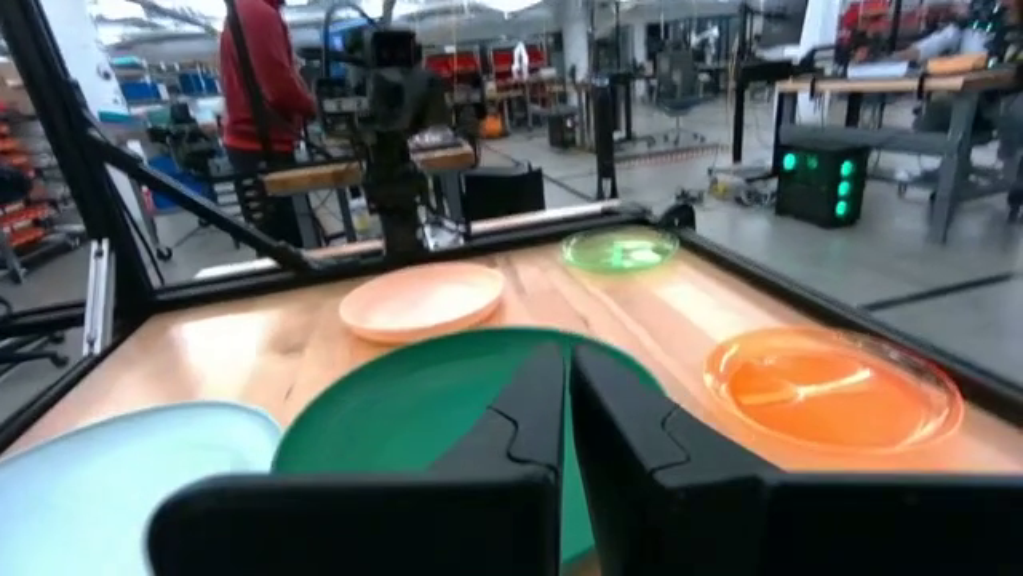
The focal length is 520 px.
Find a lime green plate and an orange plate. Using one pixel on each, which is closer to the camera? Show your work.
Lime green plate: pixel (630, 248), depth ≈ 71.2 cm
Orange plate: pixel (427, 301), depth ≈ 60.9 cm
Depths: 60.9 < 71.2
Closer to the camera: orange plate
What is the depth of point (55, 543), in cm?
30.9
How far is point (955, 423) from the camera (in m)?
0.324
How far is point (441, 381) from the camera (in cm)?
40.6
